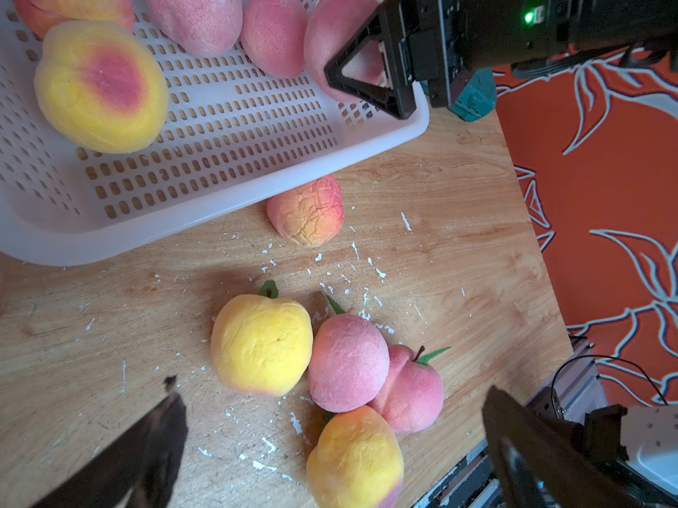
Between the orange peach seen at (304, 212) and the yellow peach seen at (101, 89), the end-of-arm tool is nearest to the orange peach.
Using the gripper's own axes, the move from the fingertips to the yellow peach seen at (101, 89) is 138 mm left, 90 mm up and 136 mm forward.
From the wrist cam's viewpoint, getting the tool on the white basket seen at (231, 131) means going up.
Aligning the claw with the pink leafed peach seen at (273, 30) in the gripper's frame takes 49 mm left and 138 mm up.
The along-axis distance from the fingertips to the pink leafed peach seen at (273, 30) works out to 273 mm.
